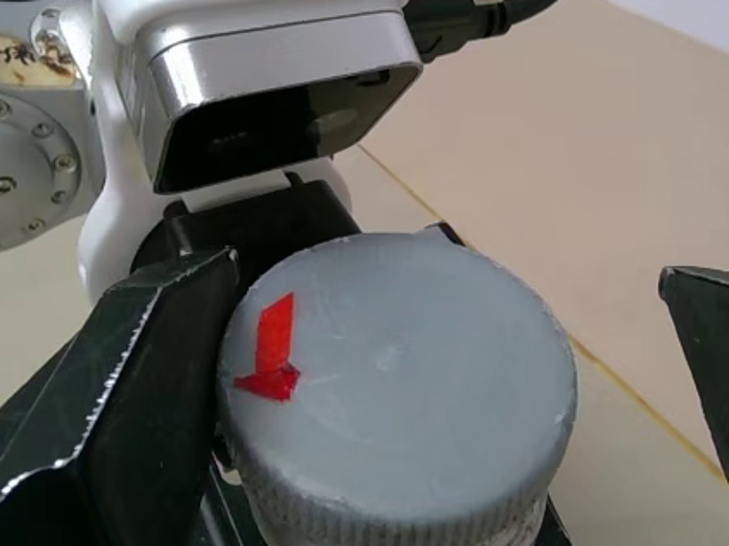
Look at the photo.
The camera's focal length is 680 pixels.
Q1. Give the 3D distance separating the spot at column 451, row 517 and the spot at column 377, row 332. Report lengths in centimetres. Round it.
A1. 3 cm

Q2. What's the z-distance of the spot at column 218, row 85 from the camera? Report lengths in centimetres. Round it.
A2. 9 cm

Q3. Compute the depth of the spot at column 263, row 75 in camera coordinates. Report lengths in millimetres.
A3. 93 mm

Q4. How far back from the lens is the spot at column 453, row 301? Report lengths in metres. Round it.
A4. 0.10 m

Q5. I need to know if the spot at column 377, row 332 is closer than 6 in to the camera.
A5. yes

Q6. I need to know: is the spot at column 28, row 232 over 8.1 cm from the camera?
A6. yes

